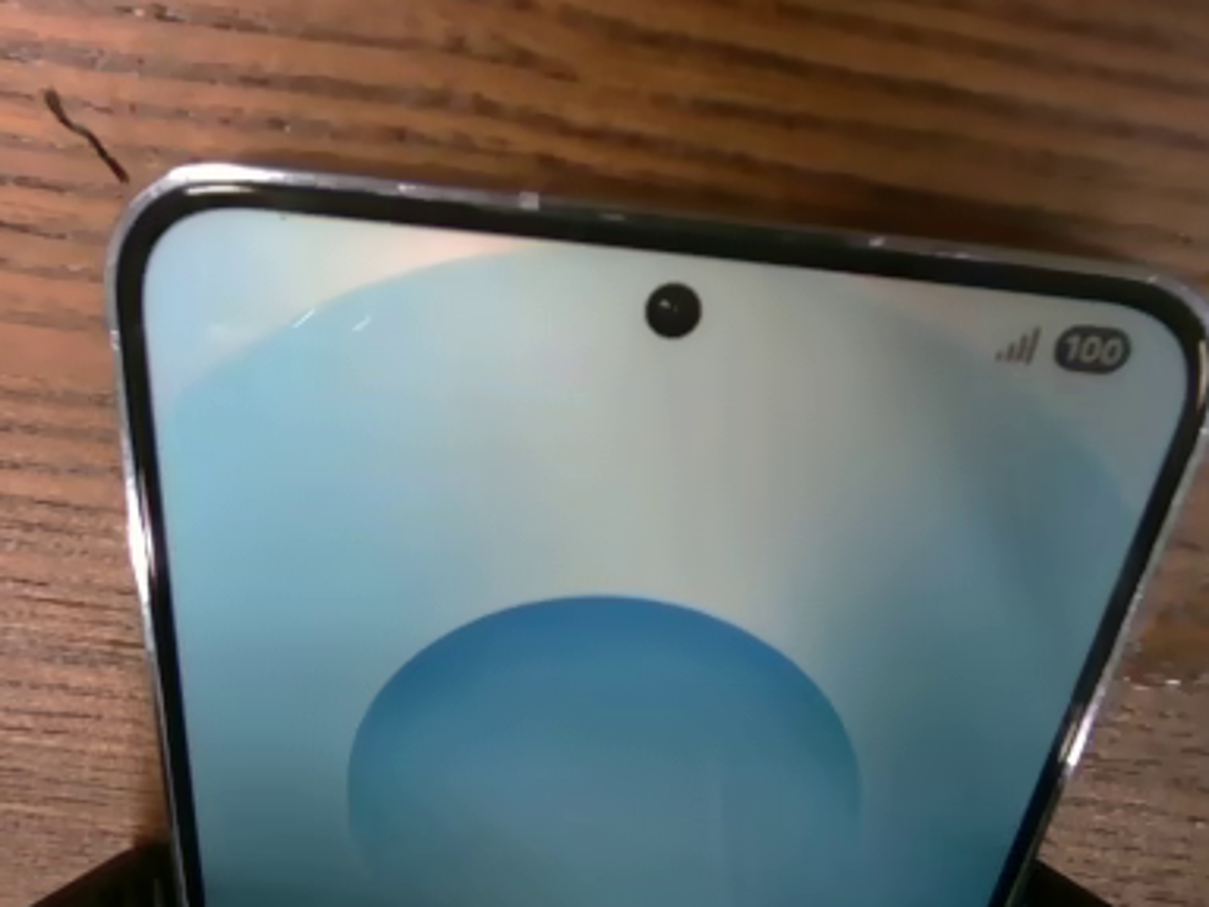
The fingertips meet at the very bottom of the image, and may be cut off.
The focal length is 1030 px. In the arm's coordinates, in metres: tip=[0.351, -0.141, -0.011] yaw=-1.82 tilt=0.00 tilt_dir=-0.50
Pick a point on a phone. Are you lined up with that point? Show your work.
Phone: pixel (650, 508)
Where the gripper would land: (583, 903)
Error right in the picture: about 0.004 m
Error up in the picture: about 0.043 m
Picture right, in the arm's axes = (cos(yaw), sin(yaw)) = (cos(-1.82), sin(-1.82)) = (-0.247, -0.969)
Picture up, in the arm's axes = (-sin(yaw), cos(yaw)) = (0.969, -0.247)
Move = error right * picture right + error up * picture up = 0.004 * (-0.247, -0.969) + 0.043 * (0.969, -0.247) = (0.041, -0.014) m
Target = tip + move = (0.351, -0.141) + (0.041, -0.014) = (0.392, -0.155) m
Length of the move = sqrt(0.041^2 + (-0.014)^2) = 0.043 m
Lined up (within 0.02 m)? 0.043 >= 0.02, so no
